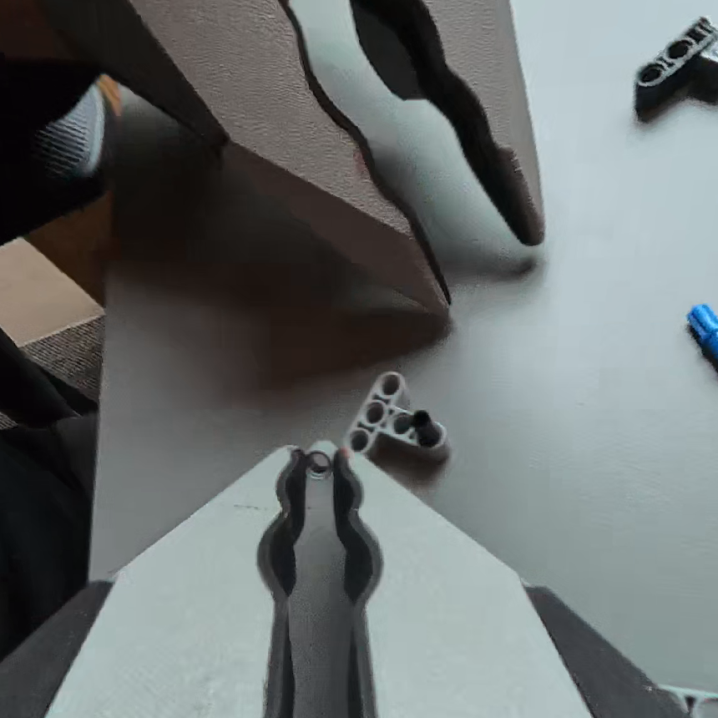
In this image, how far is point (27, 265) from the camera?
1.463 metres

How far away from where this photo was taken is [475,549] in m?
0.100

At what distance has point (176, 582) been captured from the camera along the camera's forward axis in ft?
0.293

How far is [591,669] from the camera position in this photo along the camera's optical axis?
0.253 ft

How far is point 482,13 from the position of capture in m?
0.162

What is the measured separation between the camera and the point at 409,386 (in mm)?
177

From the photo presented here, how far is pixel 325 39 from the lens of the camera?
25.8 centimetres

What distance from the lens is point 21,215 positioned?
31.5cm

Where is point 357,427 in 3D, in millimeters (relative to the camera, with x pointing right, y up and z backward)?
(-1, -19, -166)

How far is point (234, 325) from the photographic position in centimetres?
20.9

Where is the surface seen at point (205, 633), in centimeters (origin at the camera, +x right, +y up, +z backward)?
(-2.0, -3.6, -8.0)
